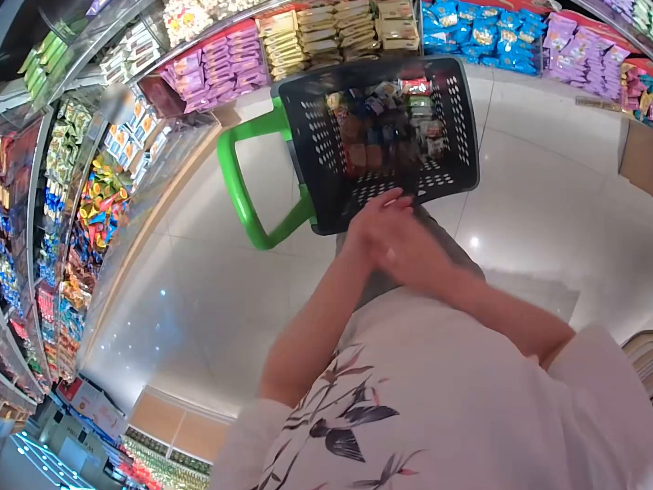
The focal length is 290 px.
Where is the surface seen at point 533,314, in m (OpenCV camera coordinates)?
(0.283, 0.094, 0.307)

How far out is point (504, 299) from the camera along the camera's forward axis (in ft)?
1.063

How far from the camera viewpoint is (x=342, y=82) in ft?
2.444

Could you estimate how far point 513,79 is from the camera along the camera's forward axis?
0.837 meters

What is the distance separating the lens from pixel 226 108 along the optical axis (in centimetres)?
106.5

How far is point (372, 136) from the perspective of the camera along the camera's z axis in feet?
2.952

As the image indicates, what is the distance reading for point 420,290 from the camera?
1.225 ft

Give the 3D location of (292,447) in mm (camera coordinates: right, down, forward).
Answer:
(-30, 150, 173)

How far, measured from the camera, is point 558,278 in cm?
134.2

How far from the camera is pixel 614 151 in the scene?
2.609 feet

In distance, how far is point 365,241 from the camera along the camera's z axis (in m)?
0.389
